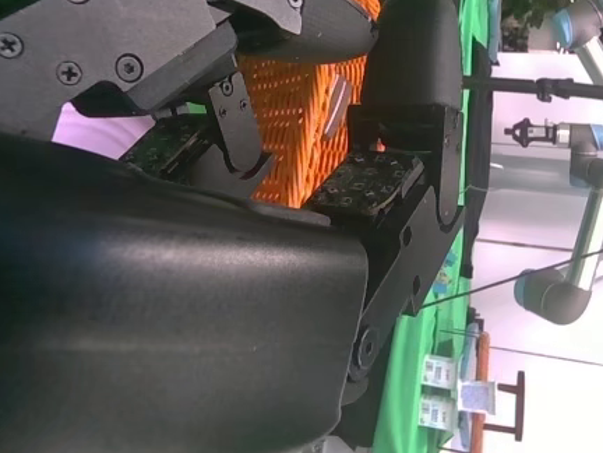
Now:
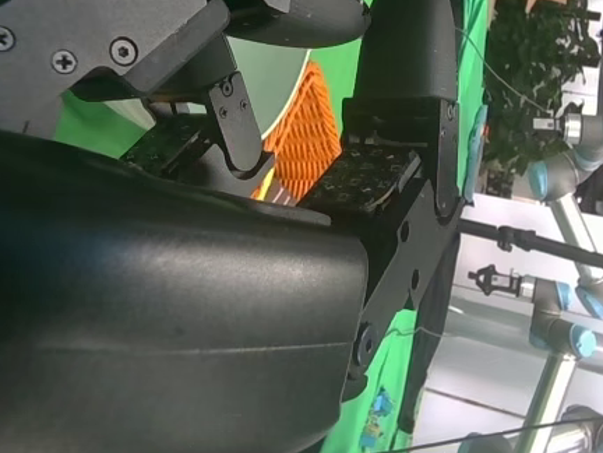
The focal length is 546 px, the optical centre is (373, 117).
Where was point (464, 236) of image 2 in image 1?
[497, 95]
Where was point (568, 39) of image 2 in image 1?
out of view
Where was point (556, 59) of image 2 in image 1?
out of view
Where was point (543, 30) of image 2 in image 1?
out of view
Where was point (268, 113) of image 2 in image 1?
hidden
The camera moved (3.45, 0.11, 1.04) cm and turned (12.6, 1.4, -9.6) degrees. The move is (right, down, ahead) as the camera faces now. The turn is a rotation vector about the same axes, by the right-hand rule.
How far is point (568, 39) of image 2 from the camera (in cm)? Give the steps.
Same point in image 1: out of view, so can't triangulate
Depth ≈ 434.9 cm
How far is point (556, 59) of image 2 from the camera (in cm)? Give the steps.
Same point in image 1: out of view, so can't triangulate
Depth ≈ 429.1 cm
